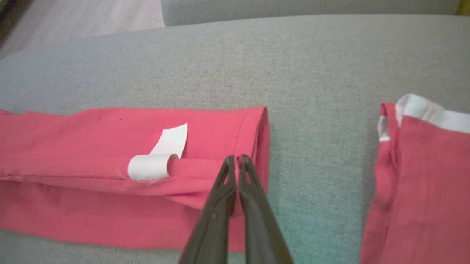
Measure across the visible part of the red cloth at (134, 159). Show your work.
True size ≈ 12.5 cm
Edges: (134, 109), (134, 248)
Apparent size = 248 − 109 = 139 px
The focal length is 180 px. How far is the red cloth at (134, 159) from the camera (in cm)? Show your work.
Depth = focal length × true size / apparent size = 180 × 12.5 / 139 = 16.2 cm
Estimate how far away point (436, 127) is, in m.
0.105
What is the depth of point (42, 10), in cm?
123.8
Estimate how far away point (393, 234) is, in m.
0.094
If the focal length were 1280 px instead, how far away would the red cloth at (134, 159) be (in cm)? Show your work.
Depth = focal length × true size / apparent size = 1280 × 12.5 / 139 = 115.1 cm
